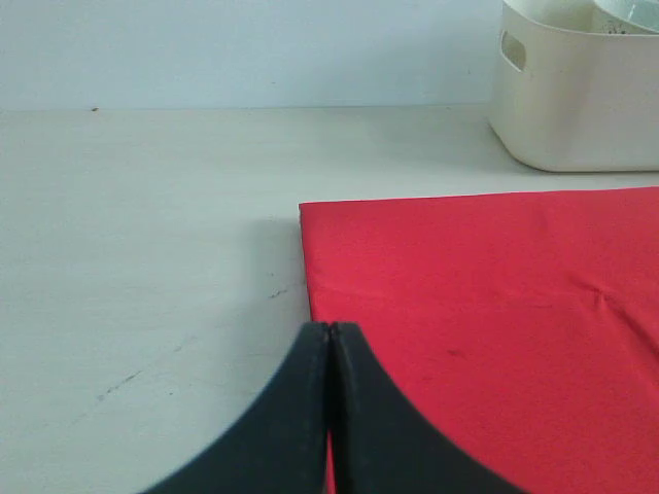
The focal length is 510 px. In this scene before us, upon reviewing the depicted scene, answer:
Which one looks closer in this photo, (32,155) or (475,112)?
(32,155)

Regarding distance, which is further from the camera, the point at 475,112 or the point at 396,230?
the point at 475,112

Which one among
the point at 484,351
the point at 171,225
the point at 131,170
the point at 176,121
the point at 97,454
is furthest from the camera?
the point at 176,121

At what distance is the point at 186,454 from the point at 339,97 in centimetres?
48.9

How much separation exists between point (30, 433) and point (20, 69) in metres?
0.492

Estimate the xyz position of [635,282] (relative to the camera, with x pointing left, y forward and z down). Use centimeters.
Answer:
(-21.6, 36.0, 4.1)

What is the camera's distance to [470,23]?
61.5 cm

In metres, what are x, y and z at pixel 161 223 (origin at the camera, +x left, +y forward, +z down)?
(0.147, 0.449, 0.000)

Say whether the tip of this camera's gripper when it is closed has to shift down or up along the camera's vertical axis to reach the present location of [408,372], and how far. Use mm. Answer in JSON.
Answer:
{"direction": "down", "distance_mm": 56}

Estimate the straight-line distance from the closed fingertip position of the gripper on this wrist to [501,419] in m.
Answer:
0.201

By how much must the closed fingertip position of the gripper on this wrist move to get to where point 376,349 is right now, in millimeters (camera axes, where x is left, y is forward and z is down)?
(-29, 196, 46)

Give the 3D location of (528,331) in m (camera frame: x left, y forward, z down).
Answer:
(-0.129, 0.328, 0.069)

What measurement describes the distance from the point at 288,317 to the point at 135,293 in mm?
117

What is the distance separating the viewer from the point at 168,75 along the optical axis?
0.630 m

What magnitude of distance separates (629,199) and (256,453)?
1.478 ft

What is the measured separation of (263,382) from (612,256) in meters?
0.269

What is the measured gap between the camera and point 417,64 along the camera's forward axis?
0.640m

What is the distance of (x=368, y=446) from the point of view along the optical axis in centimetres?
6.9

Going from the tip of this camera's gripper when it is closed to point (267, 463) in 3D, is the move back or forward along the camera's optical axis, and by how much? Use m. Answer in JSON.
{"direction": "back", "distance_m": 0.056}

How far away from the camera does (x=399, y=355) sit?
31.2 cm

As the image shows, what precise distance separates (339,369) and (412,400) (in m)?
0.213

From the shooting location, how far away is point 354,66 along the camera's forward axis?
0.637 meters

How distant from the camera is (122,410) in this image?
0.975ft

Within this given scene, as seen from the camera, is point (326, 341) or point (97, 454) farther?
point (97, 454)

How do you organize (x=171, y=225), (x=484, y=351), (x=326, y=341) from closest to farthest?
(x=326, y=341) → (x=484, y=351) → (x=171, y=225)

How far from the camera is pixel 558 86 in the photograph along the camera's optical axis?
18.47 inches

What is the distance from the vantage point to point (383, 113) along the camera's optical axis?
64.5 cm
